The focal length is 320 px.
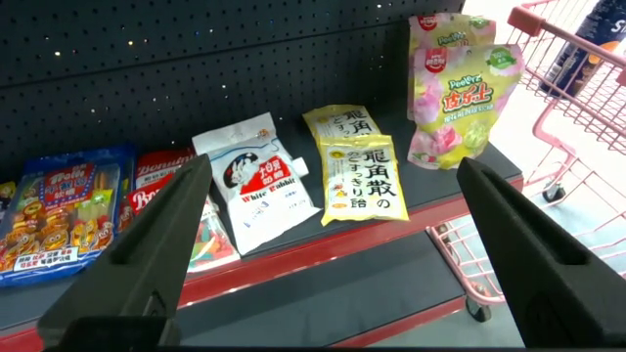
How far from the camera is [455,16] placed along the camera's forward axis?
1.931ft

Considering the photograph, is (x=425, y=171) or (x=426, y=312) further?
(x=426, y=312)

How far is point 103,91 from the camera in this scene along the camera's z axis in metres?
0.50

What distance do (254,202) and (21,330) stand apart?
316 millimetres

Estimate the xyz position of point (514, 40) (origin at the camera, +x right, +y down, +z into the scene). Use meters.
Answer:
(0.372, -0.262, 0.585)

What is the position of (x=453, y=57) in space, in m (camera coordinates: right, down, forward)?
(0.213, -0.190, 0.481)

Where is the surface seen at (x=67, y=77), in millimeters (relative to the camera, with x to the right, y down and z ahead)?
(-367, -158, 476)

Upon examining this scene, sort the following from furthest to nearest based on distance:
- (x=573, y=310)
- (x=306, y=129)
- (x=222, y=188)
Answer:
1. (x=306, y=129)
2. (x=222, y=188)
3. (x=573, y=310)

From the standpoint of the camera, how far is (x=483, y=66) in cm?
48.3

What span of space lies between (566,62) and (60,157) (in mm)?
854

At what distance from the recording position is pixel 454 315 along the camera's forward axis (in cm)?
87.9

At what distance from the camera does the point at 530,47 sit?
21.85 inches

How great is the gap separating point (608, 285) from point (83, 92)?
62.1 centimetres

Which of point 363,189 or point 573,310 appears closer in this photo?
point 573,310

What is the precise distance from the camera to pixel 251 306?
2.583ft

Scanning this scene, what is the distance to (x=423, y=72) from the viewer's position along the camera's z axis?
48.2 centimetres

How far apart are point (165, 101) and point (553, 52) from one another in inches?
26.27

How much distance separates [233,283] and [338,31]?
455 mm

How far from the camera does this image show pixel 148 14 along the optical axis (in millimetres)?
454

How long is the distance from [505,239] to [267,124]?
1.646ft

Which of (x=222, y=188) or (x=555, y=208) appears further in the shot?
(x=555, y=208)

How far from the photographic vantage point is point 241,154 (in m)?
0.52

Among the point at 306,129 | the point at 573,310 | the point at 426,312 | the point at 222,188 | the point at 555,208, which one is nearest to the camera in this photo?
the point at 573,310
